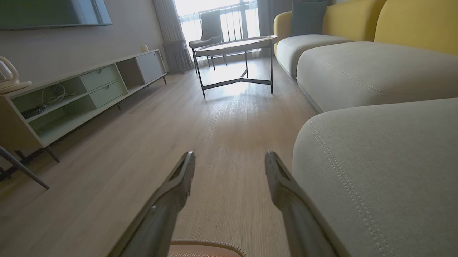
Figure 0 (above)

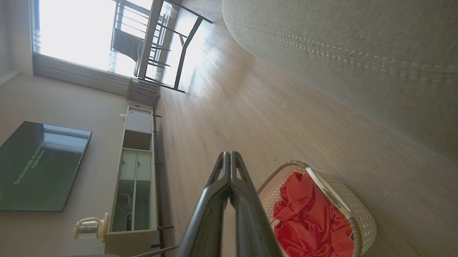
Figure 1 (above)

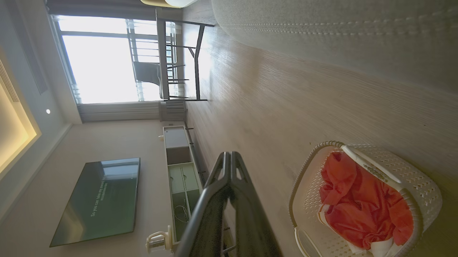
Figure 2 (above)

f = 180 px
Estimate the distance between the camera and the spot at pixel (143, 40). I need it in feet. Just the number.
10.9
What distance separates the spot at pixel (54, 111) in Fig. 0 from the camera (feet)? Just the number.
4.7
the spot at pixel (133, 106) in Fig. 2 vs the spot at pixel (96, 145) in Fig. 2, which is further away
spot at pixel (133, 106) in Fig. 2
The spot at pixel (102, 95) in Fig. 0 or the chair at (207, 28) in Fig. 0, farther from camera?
chair at (207, 28) in Fig. 0
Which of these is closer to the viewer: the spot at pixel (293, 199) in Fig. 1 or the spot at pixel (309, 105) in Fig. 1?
spot at pixel (293, 199) in Fig. 1
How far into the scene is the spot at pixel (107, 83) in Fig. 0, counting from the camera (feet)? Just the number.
5.4
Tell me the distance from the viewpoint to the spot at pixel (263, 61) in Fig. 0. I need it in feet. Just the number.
9.5
